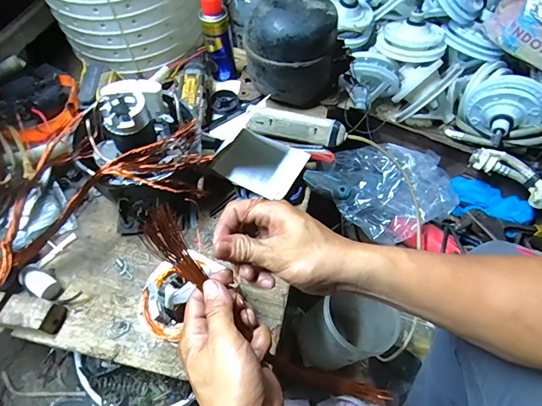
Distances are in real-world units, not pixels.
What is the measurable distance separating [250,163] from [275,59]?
0.173 meters

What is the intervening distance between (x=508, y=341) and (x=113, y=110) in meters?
0.500

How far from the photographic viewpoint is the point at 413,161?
77.1 centimetres

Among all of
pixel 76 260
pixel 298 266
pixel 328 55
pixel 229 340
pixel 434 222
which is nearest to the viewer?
pixel 229 340

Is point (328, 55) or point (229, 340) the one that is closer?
point (229, 340)

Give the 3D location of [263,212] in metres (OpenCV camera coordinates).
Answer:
(-0.007, 0.009, 0.351)

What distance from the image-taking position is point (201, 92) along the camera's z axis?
68.7 centimetres

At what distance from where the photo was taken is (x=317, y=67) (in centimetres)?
67.6

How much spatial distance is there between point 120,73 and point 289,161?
40.5 cm

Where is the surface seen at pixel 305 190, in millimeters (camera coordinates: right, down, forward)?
(58, -21, 633)

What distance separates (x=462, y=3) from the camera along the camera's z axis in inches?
30.63

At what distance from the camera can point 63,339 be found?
1.678 feet

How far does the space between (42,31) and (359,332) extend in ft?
2.880

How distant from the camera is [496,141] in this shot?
0.764 metres

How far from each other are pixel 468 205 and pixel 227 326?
0.683 m

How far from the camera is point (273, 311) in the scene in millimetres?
528

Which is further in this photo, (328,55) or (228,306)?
(328,55)

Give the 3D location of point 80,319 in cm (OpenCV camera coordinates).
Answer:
(-26.5, 16.2, 52.6)

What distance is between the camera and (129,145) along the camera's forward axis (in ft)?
1.717

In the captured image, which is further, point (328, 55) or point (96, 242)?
point (328, 55)

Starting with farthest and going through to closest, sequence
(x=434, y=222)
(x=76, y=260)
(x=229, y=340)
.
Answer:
1. (x=434, y=222)
2. (x=76, y=260)
3. (x=229, y=340)

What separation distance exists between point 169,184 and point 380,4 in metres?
0.702

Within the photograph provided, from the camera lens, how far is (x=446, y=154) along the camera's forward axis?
816 millimetres
